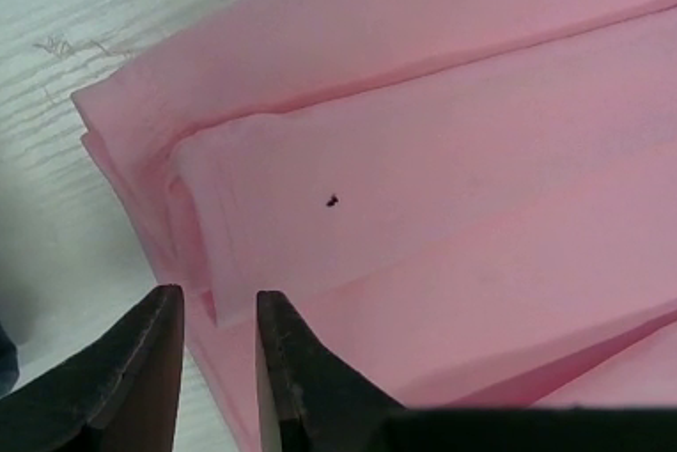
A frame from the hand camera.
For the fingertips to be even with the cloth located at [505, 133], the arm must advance 7.5 cm.
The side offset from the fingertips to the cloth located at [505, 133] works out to 8.5 cm right.
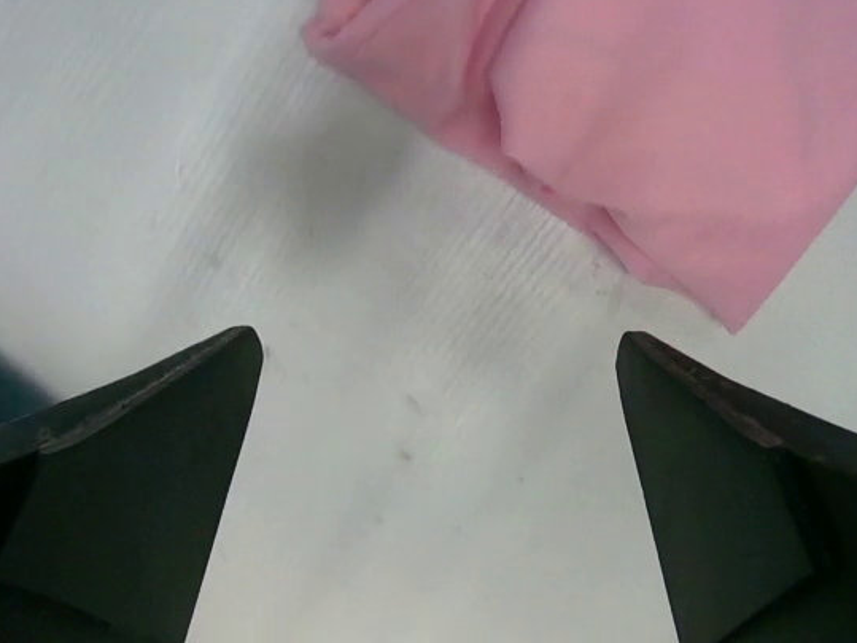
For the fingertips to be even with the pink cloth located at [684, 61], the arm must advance 13.8 cm.
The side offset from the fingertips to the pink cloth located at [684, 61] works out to 9.3 cm right.
